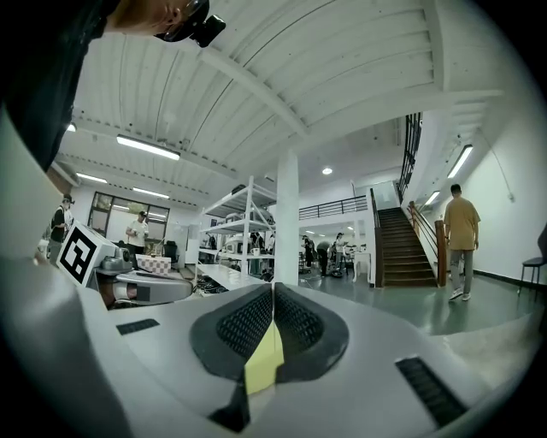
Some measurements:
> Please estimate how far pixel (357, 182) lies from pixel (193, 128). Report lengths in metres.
7.4
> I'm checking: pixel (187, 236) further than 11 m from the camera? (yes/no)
no
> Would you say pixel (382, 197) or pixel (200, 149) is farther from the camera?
pixel (382, 197)
